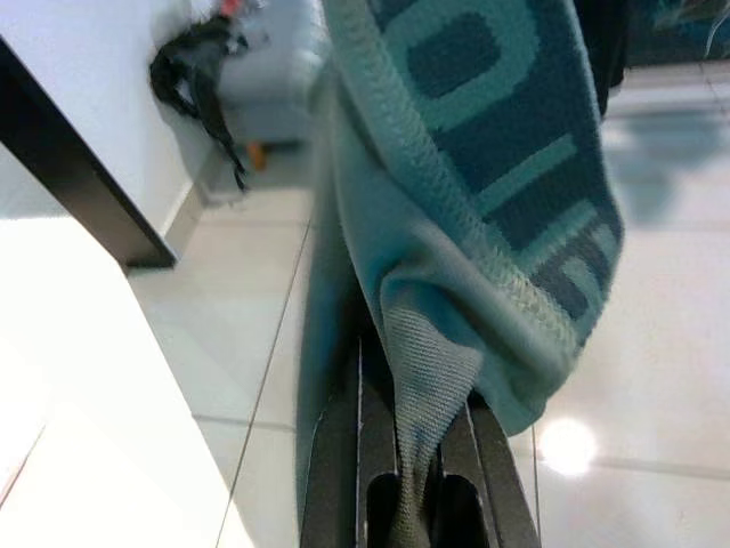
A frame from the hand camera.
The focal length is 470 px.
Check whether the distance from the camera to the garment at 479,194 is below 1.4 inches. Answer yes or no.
no
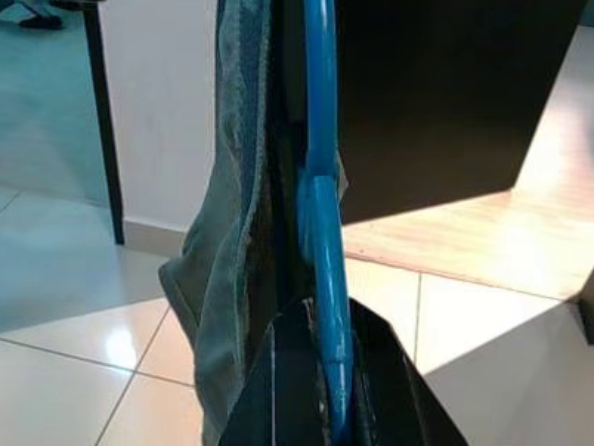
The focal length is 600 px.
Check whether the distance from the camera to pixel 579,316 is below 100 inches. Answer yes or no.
yes
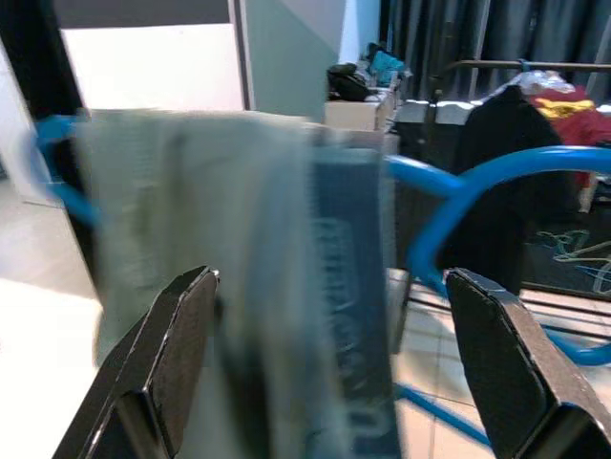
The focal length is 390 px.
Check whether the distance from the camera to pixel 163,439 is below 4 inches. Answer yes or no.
yes
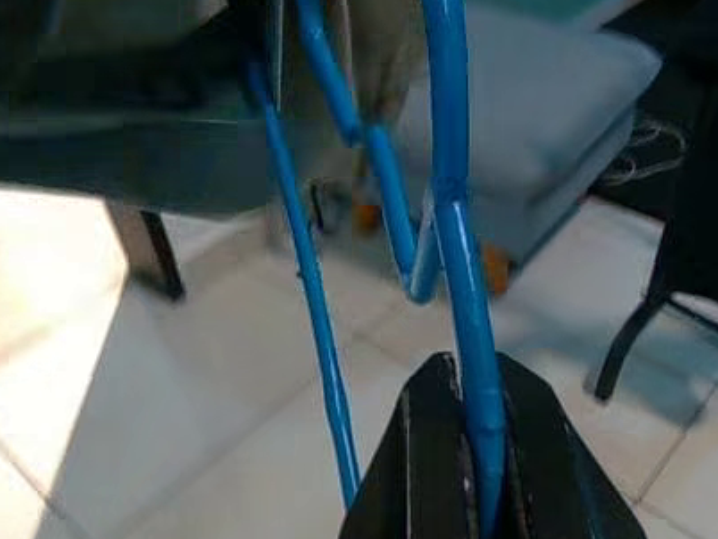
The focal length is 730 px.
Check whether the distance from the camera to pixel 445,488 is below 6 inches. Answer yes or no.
yes
